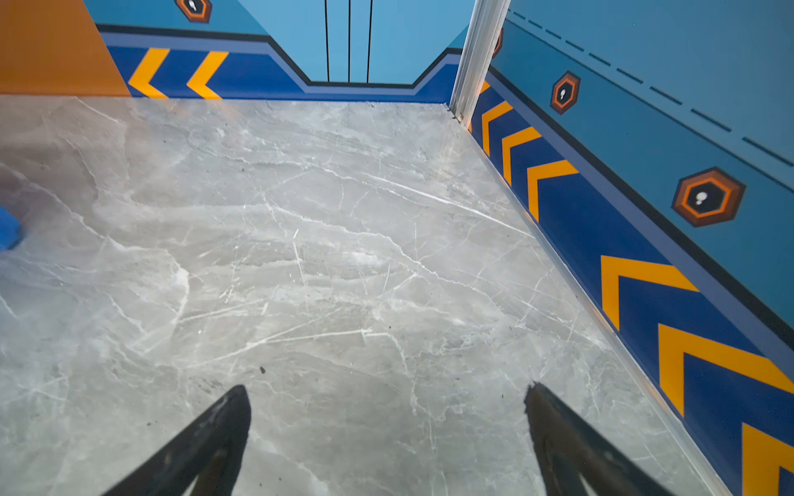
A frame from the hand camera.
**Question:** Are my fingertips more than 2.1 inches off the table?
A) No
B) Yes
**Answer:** B

